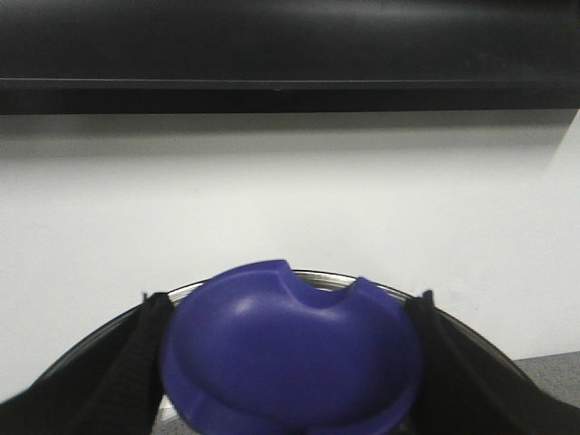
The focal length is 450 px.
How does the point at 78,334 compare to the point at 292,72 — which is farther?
the point at 78,334

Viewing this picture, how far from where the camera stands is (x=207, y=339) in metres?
0.100

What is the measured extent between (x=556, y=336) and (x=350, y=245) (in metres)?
0.292

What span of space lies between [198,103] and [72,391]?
251 millimetres

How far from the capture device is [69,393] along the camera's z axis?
0.067 meters

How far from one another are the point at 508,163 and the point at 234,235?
27.7 centimetres

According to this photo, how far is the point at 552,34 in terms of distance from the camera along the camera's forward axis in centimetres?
36.7

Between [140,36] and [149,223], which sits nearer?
[140,36]

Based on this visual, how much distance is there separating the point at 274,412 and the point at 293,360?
0.013m

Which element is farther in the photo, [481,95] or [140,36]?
[481,95]

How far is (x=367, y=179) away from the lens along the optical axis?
416 millimetres

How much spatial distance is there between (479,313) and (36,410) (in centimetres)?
50.0

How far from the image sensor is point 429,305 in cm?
9.9

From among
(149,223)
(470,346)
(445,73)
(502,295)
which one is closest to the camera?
(470,346)

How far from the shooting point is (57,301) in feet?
1.283

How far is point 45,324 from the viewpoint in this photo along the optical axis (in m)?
0.396

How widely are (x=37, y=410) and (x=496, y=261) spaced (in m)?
0.483

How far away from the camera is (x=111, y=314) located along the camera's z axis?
40.5cm

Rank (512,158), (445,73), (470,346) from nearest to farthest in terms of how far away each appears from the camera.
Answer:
(470,346) → (445,73) → (512,158)

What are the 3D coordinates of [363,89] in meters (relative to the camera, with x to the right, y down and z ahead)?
(0.052, -0.078, 0.317)

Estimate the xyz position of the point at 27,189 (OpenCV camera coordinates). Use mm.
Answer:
(-207, -8, 356)

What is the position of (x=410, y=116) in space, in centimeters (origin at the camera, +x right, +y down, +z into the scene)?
(10.8, -7.5, 40.6)

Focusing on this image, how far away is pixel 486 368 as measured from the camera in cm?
7.9
